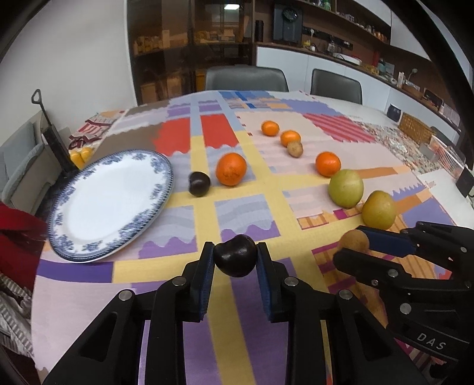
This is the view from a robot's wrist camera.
**how wide the orange is (inches)?**
1.4 inches.

**Check whether the plum measures more than 2.4 inches from side to side.**
No.

**Could you check which is nearer to the camera, the table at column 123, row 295 or the plum?**
The table.

**I'd like the distance from the camera to the orange. Measure in inches.**
8.3 inches.

